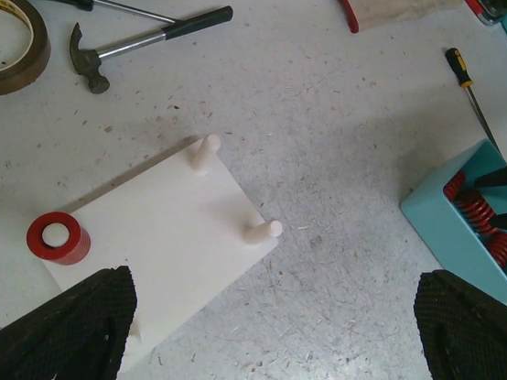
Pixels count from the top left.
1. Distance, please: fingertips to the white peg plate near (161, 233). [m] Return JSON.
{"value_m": 0.22}
